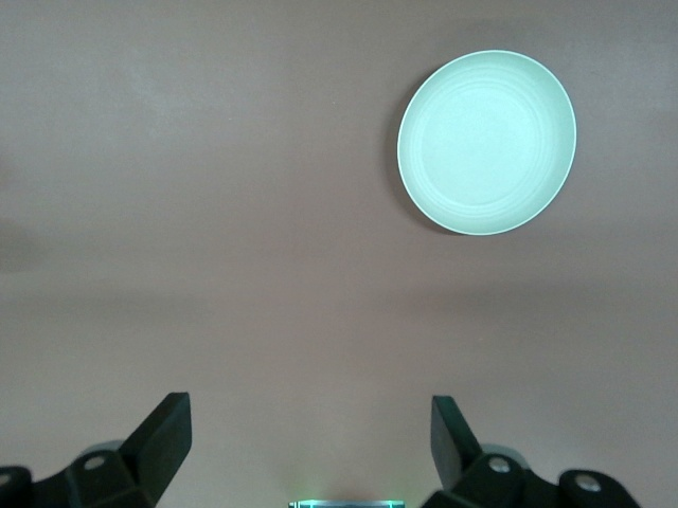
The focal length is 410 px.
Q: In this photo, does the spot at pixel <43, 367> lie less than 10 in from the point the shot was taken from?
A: nope
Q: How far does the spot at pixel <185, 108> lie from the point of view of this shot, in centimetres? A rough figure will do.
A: 52
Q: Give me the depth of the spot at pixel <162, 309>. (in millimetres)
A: 590
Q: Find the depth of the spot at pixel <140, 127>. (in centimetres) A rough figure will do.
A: 52
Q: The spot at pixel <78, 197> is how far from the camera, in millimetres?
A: 547
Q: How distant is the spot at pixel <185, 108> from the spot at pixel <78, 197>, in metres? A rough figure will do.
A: 0.19
